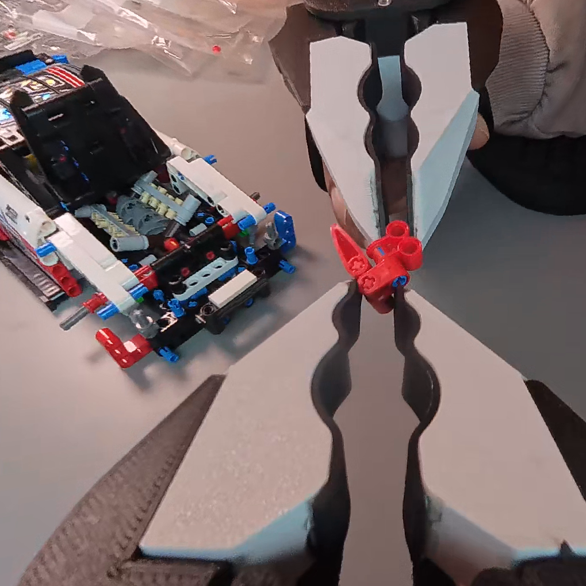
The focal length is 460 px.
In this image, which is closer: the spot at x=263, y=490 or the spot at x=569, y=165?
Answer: spot at x=263, y=490
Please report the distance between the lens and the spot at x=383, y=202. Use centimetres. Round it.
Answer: 15
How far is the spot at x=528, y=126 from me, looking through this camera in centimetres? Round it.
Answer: 29
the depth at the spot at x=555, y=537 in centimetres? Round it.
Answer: 6
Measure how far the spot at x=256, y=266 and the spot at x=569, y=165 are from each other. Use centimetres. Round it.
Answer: 21
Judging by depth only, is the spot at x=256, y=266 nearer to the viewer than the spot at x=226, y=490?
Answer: no
